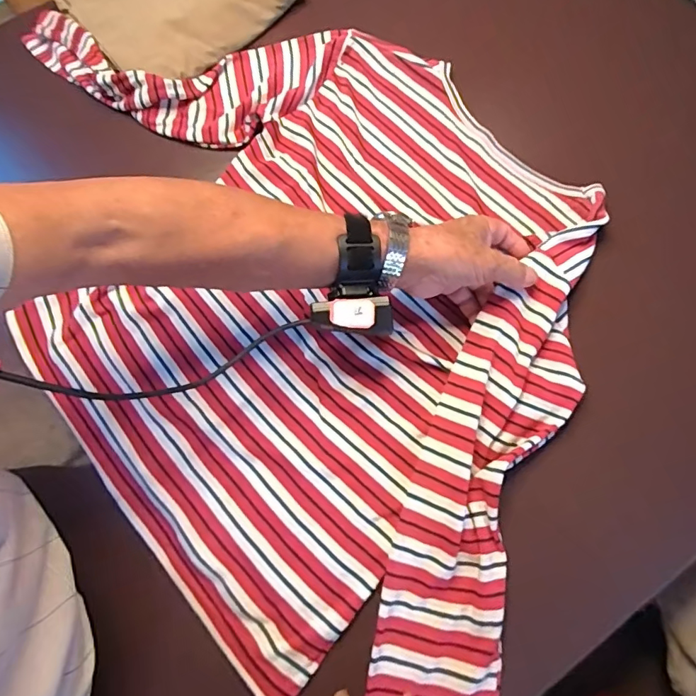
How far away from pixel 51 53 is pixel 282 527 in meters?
0.65

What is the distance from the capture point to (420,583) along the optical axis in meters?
0.43

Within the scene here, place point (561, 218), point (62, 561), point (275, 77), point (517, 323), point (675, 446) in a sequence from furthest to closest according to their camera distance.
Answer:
1. point (675, 446)
2. point (275, 77)
3. point (561, 218)
4. point (517, 323)
5. point (62, 561)

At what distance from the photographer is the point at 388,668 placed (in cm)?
42.5

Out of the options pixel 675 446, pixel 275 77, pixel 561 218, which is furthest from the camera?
pixel 675 446

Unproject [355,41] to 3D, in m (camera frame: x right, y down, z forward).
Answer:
(0.009, -0.386, 0.555)

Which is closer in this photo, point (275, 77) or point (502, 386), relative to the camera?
point (502, 386)

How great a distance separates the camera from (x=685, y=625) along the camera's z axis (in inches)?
23.64

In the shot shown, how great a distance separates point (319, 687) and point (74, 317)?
16.16 inches

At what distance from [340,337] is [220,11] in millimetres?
439

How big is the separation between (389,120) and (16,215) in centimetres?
41.3

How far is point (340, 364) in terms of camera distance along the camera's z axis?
482 millimetres

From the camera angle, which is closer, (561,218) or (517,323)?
(517,323)

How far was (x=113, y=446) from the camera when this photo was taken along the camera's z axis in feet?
1.54

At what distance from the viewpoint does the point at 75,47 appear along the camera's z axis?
22.23 inches

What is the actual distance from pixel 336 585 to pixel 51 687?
208mm

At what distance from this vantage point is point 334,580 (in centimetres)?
44.2

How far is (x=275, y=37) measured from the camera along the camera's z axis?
583mm

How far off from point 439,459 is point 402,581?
106 millimetres

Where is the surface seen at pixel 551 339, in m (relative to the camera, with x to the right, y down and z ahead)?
(0.200, -0.010, 0.465)

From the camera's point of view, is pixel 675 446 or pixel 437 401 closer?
pixel 437 401

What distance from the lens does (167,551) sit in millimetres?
460

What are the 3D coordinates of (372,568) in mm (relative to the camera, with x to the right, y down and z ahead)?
(22, 188, 439)
